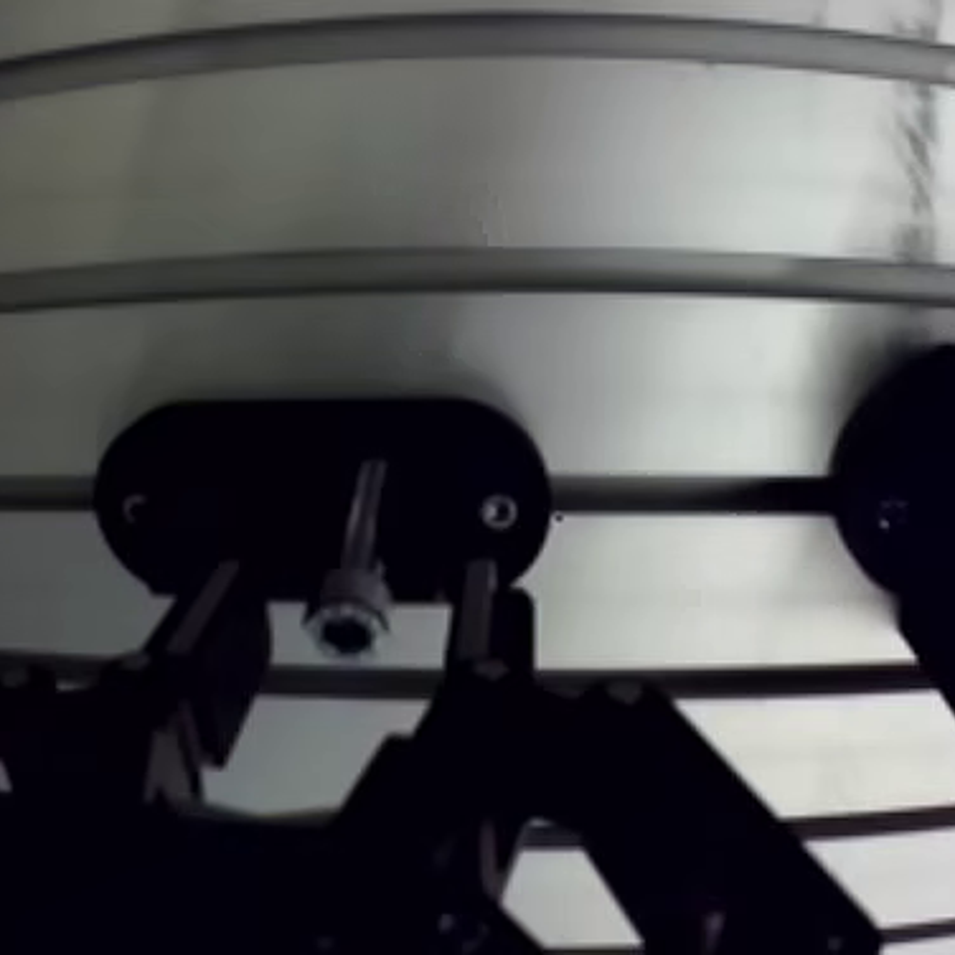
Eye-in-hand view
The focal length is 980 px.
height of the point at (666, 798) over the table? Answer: Around 12 cm
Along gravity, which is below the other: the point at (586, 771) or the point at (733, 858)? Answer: The point at (586, 771)
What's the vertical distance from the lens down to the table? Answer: Around 20 cm
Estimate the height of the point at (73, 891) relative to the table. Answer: Around 14 cm
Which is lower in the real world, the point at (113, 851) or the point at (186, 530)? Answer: The point at (186, 530)
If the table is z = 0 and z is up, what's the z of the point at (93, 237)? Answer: Around 0 cm
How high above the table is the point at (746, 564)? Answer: Around 0 cm
